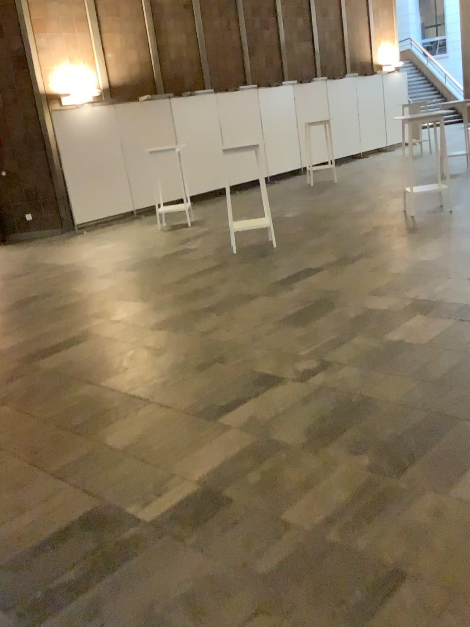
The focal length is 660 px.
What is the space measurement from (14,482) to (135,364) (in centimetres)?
135

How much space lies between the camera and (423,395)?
337 cm

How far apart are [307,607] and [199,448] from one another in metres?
1.17

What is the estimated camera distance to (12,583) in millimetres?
2395

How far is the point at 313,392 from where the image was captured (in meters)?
3.58

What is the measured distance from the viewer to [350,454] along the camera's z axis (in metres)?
2.92

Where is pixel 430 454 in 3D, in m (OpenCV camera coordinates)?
(0.84, 0.60, 2.84)

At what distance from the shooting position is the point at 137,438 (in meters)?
3.33

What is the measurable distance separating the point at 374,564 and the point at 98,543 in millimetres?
1043

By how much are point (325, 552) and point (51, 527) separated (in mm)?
1119

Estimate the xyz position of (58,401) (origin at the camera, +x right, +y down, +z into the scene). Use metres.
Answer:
(-1.04, 0.52, 3.91)

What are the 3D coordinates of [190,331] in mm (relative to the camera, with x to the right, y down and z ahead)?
(-324, 128, 4773)

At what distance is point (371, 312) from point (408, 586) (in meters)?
2.66

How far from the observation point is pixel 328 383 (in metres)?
3.66

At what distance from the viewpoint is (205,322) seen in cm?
491

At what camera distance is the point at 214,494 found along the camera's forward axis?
2.77 m

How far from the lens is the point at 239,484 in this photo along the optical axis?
9.23ft

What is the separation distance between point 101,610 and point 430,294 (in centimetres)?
339
